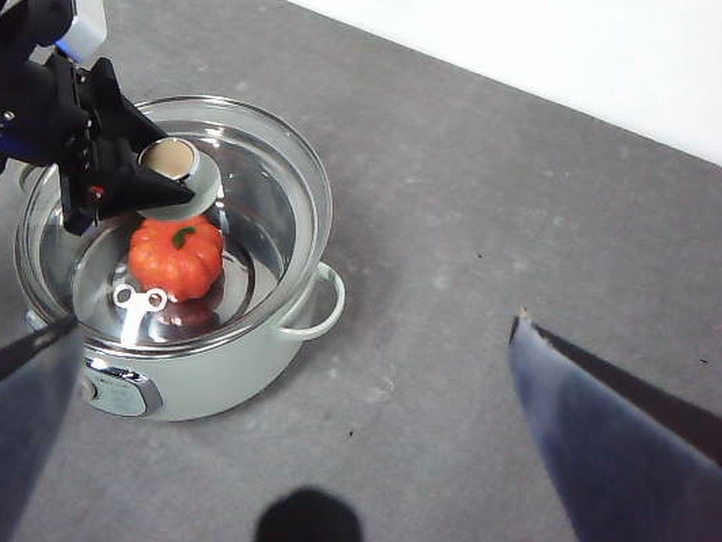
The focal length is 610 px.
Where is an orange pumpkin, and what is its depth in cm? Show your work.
Position in the image: (175, 256)
Opposite edges: (128, 259), (221, 259)
Size in the image = 221 − 128 = 93 px
Real size ≈ 7.9 cm
Distance = focal length × real size ÷ size in the image = 610 × 7.9 ÷ 93 = 51.8 cm
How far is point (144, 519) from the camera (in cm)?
47.3
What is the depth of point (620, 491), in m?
0.095
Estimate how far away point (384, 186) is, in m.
0.699
